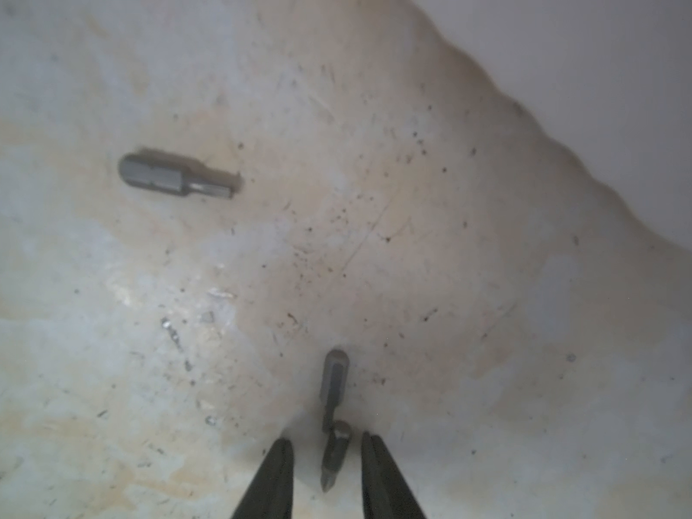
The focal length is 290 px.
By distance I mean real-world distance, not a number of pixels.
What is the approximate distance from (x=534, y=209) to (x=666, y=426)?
9.2 centimetres

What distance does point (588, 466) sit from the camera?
105 millimetres

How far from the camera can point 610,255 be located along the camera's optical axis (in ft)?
0.288

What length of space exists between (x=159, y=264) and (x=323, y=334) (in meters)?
0.048

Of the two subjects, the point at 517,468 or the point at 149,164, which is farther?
the point at 517,468

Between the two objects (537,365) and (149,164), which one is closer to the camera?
(149,164)

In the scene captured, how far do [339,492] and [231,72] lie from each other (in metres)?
0.120

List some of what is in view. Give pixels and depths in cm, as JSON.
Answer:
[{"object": "storage box", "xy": [638, 89], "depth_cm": 7.5}]

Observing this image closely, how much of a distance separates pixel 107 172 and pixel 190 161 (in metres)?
0.020

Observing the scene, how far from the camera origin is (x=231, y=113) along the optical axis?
0.069 metres

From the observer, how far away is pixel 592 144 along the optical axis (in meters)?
0.076

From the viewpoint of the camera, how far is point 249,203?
0.074 meters

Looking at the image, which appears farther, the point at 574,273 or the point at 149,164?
the point at 574,273

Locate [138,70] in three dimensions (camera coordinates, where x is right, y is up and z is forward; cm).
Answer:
(-4.7, 4.0, 6.5)

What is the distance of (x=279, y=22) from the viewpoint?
0.066 metres

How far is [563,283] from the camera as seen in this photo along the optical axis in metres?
0.088

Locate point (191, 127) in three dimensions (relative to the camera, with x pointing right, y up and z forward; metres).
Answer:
(-0.037, 0.029, 0.069)

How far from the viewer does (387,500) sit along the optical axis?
6.4cm
